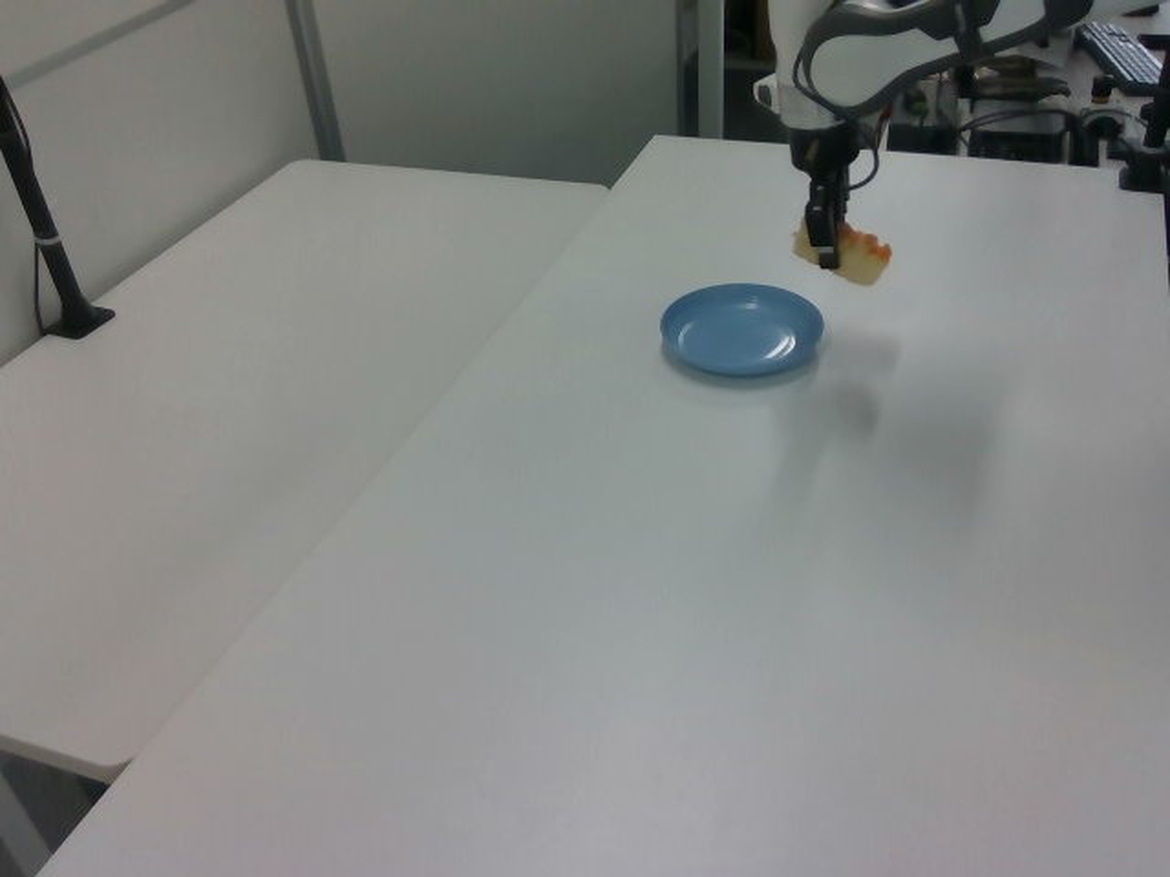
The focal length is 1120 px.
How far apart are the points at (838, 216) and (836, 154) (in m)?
0.078
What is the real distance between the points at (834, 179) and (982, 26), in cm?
30.7
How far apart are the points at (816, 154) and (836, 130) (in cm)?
3.2
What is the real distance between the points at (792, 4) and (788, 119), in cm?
12.5
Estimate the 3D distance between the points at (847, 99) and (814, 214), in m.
0.195
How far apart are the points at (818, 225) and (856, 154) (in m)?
0.086
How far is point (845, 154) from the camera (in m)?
1.203
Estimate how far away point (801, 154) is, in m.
1.209
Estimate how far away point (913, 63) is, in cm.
99.1
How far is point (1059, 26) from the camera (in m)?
0.927
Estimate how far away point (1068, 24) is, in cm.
92.8
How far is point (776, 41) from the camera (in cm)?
113.7
